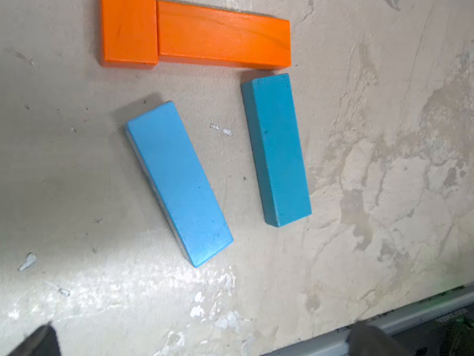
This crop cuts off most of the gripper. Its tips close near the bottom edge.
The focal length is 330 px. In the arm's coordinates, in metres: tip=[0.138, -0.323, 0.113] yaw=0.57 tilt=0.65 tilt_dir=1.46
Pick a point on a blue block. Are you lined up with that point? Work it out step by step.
Blue block: pixel (157, 134)
Where the gripper would land if lowered vertically: (141, 258)
Offset right in the picture ~ 0.006 m
Offset up in the picture ~ 0.064 m
Picture right, in the arm's axes = (cos(yaw), sin(yaw)) = (cos(0.57), sin(0.57)) = (0.842, 0.540)
Picture up, in the arm's axes = (-sin(yaw), cos(yaw)) = (-0.540, 0.842)
Move = offset right * picture right + offset up * picture up = 0.006 * (0.842, 0.540) + 0.064 * (-0.540, 0.842) = (-0.030, 0.057) m
Goal = tip + move = (0.138, -0.323) + (-0.030, 0.057) = (0.108, -0.266) m
Length of the move = sqrt((-0.030)**2 + 0.057**2) = 0.064 m
Lined up (within 0.02 m)? 0.064 >= 0.02, so no
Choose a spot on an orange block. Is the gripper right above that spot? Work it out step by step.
Orange block: pixel (206, 36)
Where the gripper would land if lowered vertically: (141, 258)
Offset right in the picture ~ 0.032 m
Offset up in the picture ~ 0.117 m
Picture right, in the arm's axes = (cos(yaw), sin(yaw)) = (cos(0.57), sin(0.57)) = (0.842, 0.540)
Picture up, in the arm's axes = (-sin(yaw), cos(yaw)) = (-0.540, 0.842)
Move = offset right * picture right + offset up * picture up = 0.032 * (0.842, 0.540) + 0.117 * (-0.540, 0.842) = (-0.036, 0.116) m
Goal = tip + move = (0.138, -0.323) + (-0.036, 0.116) = (0.102, -0.207) m
Length of the move = sqrt((-0.036)**2 + 0.116**2) = 0.121 m
Lined up (within 0.02 m)? 0.121 >= 0.02, so no
